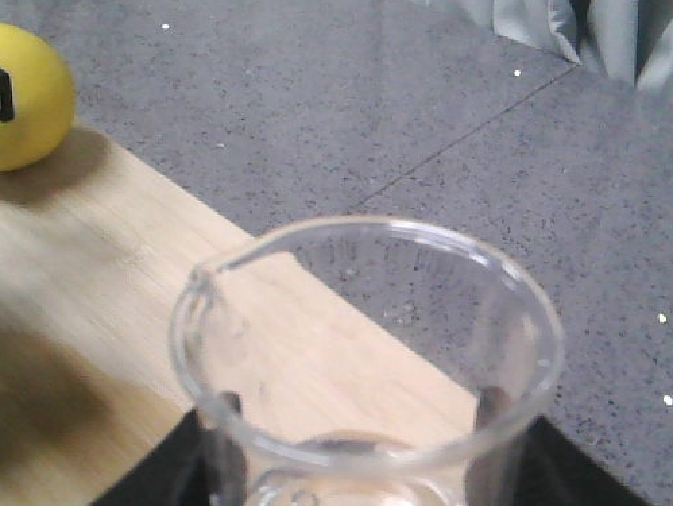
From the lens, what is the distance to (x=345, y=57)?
0.49 metres

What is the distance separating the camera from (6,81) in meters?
0.25

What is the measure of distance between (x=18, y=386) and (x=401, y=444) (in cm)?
18.6

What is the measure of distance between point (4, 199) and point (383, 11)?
0.36 meters

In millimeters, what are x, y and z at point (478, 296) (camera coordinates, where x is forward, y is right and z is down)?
(104, 22, 7)

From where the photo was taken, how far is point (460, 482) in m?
0.07

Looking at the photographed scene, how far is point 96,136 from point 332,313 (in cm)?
29.8

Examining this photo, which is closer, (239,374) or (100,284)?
(239,374)

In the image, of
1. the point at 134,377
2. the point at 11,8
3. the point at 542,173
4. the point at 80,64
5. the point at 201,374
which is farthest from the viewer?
the point at 11,8

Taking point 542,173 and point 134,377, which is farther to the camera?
point 542,173

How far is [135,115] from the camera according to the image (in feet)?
1.36

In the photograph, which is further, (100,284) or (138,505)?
(100,284)

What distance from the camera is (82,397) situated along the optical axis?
0.23 m

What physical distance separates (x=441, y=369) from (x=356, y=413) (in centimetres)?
1.6

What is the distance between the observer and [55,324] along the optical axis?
260mm

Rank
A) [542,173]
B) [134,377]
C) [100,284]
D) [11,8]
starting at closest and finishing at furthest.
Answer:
[134,377] → [100,284] → [542,173] → [11,8]

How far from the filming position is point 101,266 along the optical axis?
0.28m

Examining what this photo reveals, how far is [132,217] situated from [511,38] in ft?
1.17

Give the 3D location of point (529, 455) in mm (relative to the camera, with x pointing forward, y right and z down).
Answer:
(90, 26, 28)

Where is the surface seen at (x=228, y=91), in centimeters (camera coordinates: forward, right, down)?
(44.3, -7.1, -10.7)

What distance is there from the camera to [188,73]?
0.46 m

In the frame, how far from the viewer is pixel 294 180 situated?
371 millimetres

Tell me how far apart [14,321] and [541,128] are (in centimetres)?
32.4
